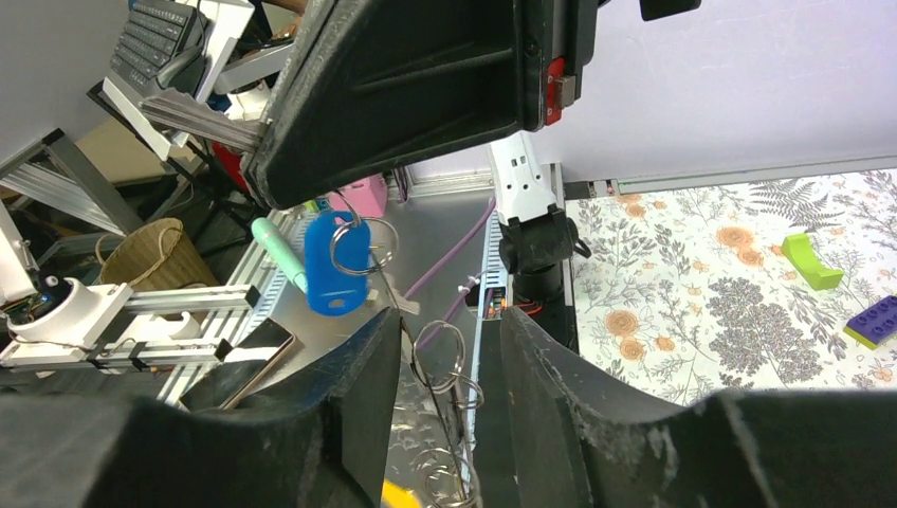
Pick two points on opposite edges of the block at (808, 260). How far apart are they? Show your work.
Real size ≈ 8.2 cm
Endpoints: (786, 237), (835, 287)
Size in pixels = √((835 − 786)² + (287 − 237)²) = 70 px
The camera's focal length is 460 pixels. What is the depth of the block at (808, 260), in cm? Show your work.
Distance from the camera = focal length × real size ÷ size in pixels = 460 × 8.2 ÷ 70 = 53.9 cm
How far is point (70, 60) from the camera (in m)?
1.842
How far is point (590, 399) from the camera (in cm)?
7.3
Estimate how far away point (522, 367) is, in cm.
10.3
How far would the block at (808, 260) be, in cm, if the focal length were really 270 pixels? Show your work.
Distance from the camera = focal length × real size ÷ size in pixels = 270 × 8.2 ÷ 70 = 31.6 cm
